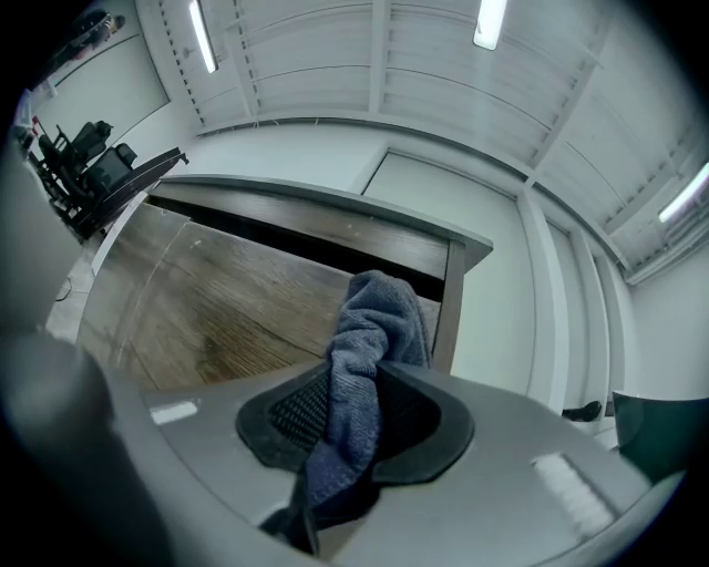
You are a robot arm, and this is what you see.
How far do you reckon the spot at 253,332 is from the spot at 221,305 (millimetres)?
Roughly 48mm.

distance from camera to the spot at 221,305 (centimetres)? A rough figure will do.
Roughly 13cm from the viewpoint.

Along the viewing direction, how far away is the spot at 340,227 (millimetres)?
The camera is 162mm from the spot at 340,227.

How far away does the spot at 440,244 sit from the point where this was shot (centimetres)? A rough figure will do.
It's 16cm away.

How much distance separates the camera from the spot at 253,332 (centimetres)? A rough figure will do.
About 12cm.

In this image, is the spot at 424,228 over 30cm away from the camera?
No.

